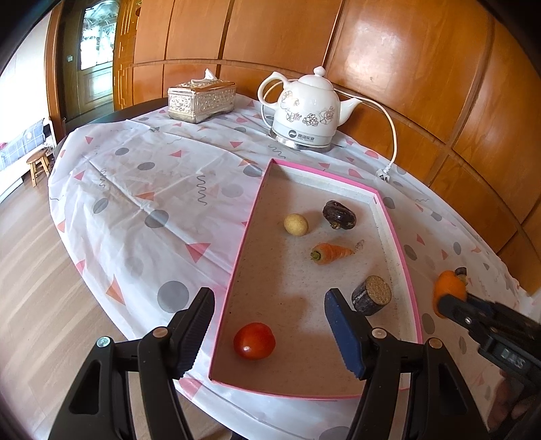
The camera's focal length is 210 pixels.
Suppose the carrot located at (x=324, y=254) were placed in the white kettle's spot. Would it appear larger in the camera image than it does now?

no

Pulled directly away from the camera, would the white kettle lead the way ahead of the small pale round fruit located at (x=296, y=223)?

yes

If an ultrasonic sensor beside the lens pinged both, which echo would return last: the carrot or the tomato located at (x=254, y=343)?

the carrot

